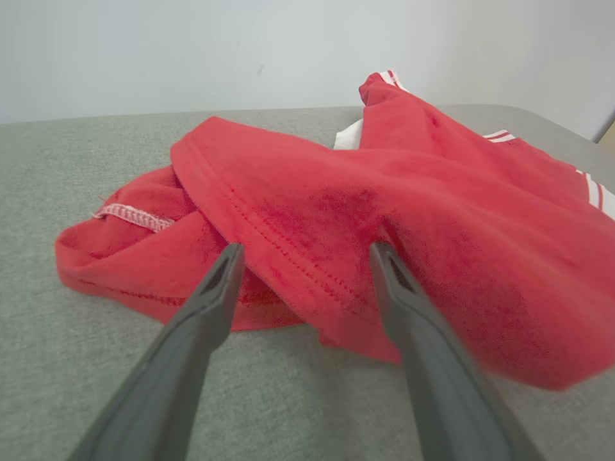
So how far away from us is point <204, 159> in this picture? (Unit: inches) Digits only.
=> 6.5
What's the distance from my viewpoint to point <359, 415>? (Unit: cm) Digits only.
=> 11.8
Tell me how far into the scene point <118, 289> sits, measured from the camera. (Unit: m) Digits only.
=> 0.126
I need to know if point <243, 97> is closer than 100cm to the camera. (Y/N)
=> Y.
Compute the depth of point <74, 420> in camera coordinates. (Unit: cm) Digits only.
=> 9.8
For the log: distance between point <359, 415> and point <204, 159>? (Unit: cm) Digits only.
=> 14.1
